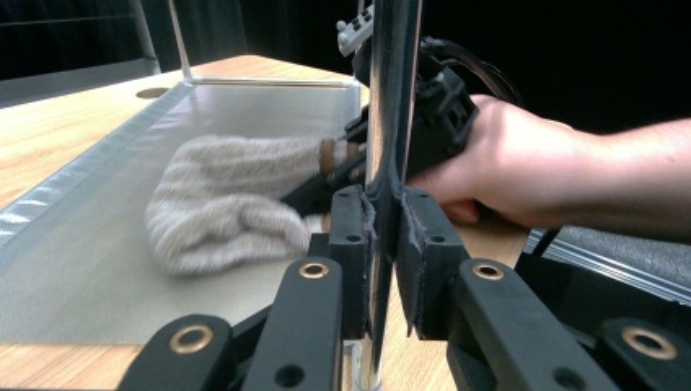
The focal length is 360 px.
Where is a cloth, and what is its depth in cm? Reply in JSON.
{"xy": [219, 224], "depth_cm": 22.2}
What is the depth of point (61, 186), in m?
0.301
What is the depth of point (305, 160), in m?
0.228
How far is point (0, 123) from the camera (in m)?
0.411
